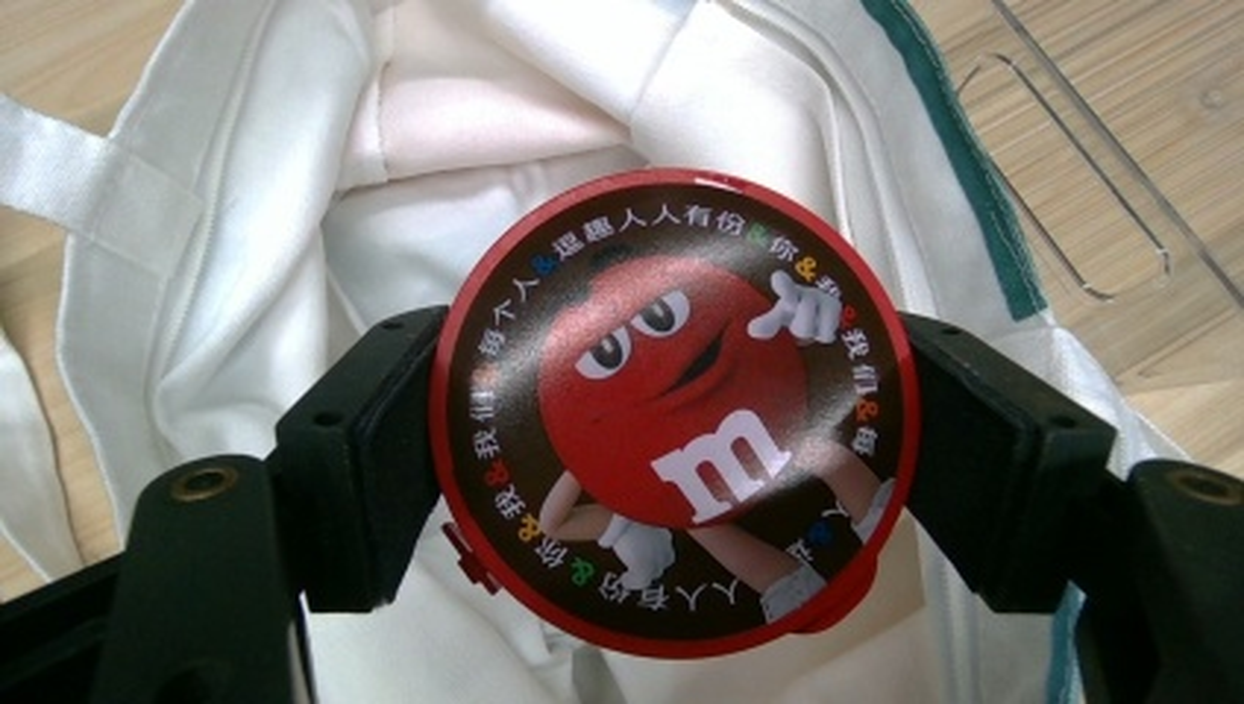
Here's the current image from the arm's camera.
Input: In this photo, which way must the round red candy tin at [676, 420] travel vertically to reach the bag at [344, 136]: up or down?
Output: up
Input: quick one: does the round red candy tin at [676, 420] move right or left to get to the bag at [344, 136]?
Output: left
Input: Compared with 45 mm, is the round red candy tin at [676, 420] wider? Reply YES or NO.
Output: YES
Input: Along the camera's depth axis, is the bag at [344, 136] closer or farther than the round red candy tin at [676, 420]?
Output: farther
